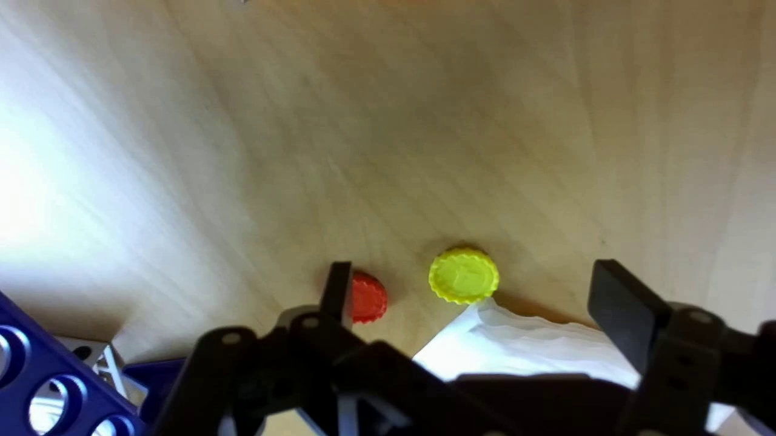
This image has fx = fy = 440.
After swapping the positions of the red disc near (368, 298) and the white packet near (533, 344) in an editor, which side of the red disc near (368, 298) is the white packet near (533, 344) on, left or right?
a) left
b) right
a
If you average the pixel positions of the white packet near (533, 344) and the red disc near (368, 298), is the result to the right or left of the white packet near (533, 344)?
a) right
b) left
b
